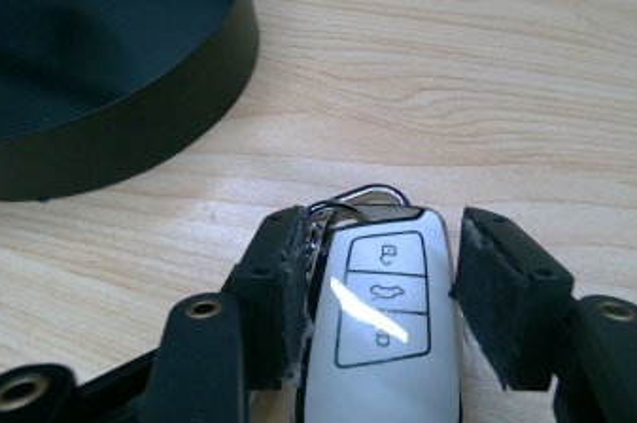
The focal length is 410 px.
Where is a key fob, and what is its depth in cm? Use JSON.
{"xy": [378, 393], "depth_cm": 9.1}
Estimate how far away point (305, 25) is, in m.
0.187
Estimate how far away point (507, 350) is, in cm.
7.5
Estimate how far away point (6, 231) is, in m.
0.134
